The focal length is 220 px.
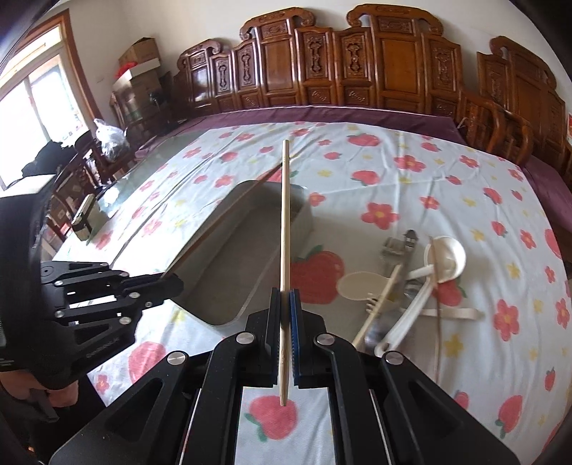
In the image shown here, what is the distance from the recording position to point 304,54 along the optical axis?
91.7 cm

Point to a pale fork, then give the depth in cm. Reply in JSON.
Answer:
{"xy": [390, 306], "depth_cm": 20.7}

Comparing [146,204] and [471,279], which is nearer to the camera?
[471,279]

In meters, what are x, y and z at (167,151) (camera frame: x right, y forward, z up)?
(-0.463, 0.727, 0.356)

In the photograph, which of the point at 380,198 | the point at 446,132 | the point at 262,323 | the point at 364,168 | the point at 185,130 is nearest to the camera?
the point at 262,323

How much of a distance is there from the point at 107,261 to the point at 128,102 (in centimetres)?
181.6

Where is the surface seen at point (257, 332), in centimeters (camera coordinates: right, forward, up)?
(-1.1, 8.7, -3.8)

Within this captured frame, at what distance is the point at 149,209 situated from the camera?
1.479ft

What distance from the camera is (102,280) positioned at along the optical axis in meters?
0.132

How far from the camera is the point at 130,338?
0.325 feet

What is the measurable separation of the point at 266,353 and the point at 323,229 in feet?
0.802

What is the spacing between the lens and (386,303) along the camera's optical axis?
20.8 cm

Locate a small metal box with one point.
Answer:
[84,218]

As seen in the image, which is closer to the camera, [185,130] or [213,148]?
[213,148]

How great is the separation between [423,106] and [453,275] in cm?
107.0

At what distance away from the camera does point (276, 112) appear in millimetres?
1066

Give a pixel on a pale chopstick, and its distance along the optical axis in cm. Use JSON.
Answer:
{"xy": [285, 215], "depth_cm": 14.5}

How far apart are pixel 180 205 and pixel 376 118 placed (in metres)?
0.875

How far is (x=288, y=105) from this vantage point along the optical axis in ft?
3.805

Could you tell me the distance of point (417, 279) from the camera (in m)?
0.220
